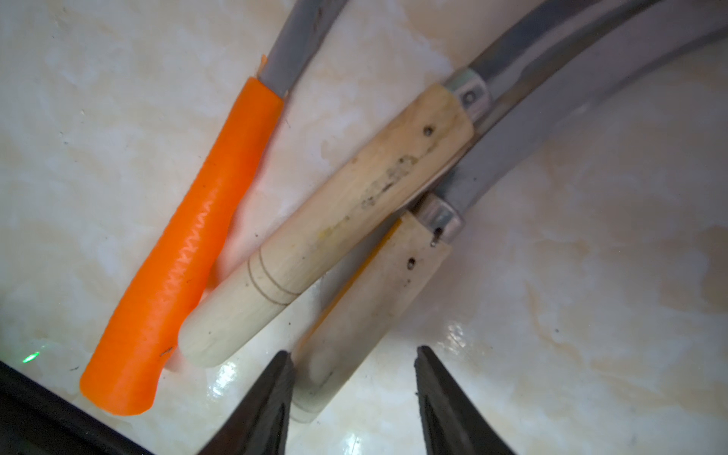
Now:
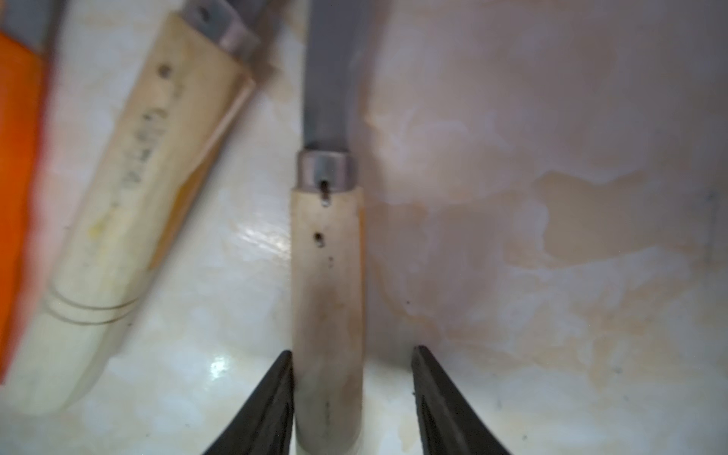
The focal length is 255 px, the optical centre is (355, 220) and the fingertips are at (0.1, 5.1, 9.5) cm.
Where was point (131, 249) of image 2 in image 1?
[336, 254]
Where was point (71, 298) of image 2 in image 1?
[278, 280]
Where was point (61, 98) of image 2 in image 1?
[283, 132]
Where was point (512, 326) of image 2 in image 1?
[658, 364]
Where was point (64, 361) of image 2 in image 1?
[244, 328]
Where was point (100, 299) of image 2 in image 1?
[296, 286]
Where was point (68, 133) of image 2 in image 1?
[279, 159]
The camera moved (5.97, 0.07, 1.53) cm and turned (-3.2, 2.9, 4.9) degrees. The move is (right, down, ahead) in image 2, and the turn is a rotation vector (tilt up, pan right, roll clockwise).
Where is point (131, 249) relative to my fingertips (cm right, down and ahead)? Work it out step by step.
Same point in image 1: (336, 254)
Lens distortion: small
Without the rotation = (336, 254) rotated by (3.2, -2.9, -4.9) degrees = (325, 242)
Parallax in x = 325 − 131 = 194 px
Pixels from centre = 325 − 355 = -30 px
Depth = (focal length × move right − pixels from centre × move ahead) ÷ parallax = (255 × 5.97 − (-30) × 1.53) ÷ 194 = (1522.35 − (-45.9)) ÷ 194 = 1568.25 ÷ 194 = 8.1 cm
Right of the camera = (x − centre x) × depth ÷ focal length = (131 − 355) × 8.1 ÷ 255 = -7.1 cm
Down from the camera = (y − centre y) × depth ÷ focal length = (249 − 220) × 8.1 ÷ 255 = 0.9 cm
From the fingertips = (right, down, depth) − fingertips = (-7.1, 0.9, 8.1) − (0.1, 5.1, 9.5) = (-7.2, -4.2, -1.4) cm
If I closed now, would that point be between the fingertips? no
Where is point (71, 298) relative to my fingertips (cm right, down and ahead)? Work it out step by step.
Same point in image 1: (278, 280)
Lens distortion: small
Without the rotation = (278, 280) rotated by (3.2, -2.9, -4.9) degrees = (270, 273)
Parallax in x = 270 − 71 = 199 px
Pixels from centre = 270 − 355 = -85 px
Depth = (focal length × move right − pixels from centre × move ahead) ÷ parallax = (255 × 5.97 − (-85) × 1.53) ÷ 199 = (1522.35 − (-130.05)) ÷ 199 = 1652.4 ÷ 199 = 8.3 cm
Right of the camera ≈ -9.3 cm
Down from the camera ≈ 2.4 cm
From the fingertips = (right, down, depth) − fingertips = (-9.3, 2.4, 8.3) − (0.1, 5.1, 9.5) = (-9.4, -2.7, -1.2) cm
If I closed now, would that point be between the fingertips? no
